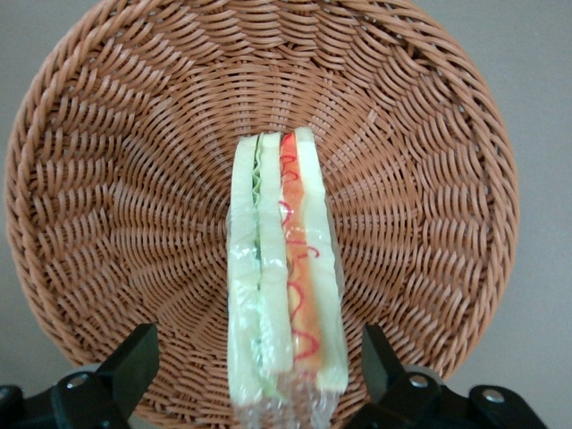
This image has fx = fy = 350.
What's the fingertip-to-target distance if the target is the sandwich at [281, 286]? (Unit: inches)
Estimated at 1 in.
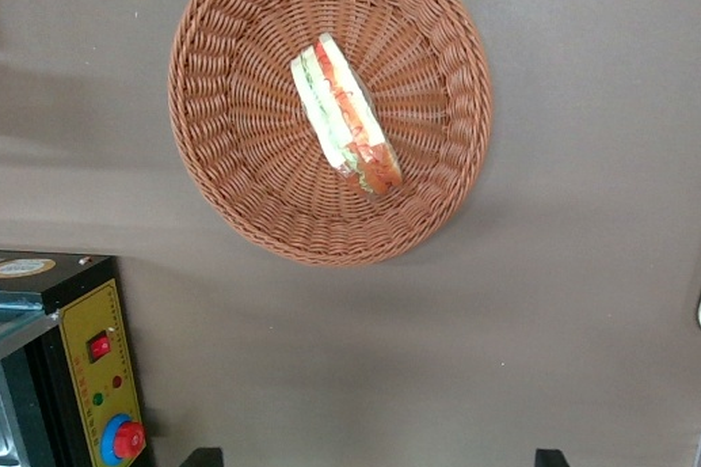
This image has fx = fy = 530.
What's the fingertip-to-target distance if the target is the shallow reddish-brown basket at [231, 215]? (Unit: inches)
Estimated at 16 in.
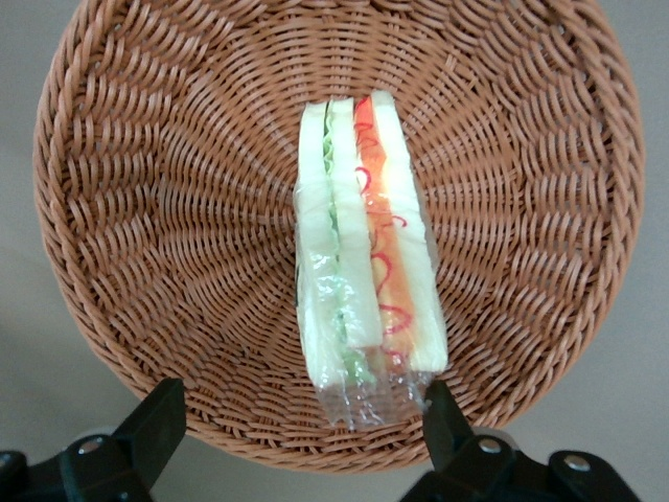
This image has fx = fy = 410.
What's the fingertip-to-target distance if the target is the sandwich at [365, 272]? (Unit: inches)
Estimated at 2 in.
